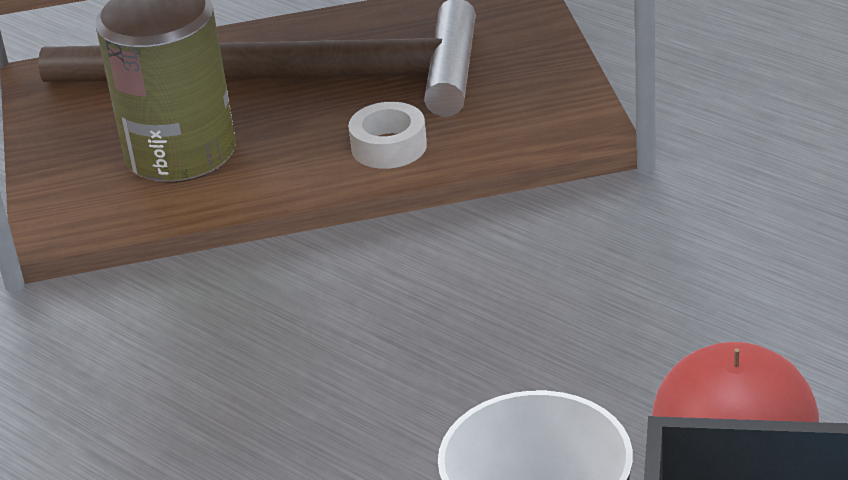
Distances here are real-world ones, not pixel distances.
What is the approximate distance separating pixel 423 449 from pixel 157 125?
300mm

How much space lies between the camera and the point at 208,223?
3.841 feet

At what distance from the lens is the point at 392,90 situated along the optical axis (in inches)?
50.29

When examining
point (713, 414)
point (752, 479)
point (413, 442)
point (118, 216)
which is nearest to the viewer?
point (752, 479)

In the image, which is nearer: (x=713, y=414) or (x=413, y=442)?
(x=713, y=414)

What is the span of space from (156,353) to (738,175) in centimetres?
38.5

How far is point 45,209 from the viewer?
119.7 centimetres

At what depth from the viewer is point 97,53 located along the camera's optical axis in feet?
4.267

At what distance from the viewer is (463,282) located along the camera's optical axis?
3.694 ft

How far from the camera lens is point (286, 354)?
108.6 centimetres

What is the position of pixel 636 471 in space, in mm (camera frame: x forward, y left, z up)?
(986, -112, -122)

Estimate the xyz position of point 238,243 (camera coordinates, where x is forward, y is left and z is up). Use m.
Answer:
(1.175, 0.117, -0.002)

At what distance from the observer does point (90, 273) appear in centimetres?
116.3

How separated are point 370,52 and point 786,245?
12.70 inches

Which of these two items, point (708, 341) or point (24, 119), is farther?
point (24, 119)

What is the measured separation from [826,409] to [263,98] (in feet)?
1.525

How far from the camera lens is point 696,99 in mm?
1265

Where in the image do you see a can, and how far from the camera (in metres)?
[167, 87], 1.162 metres
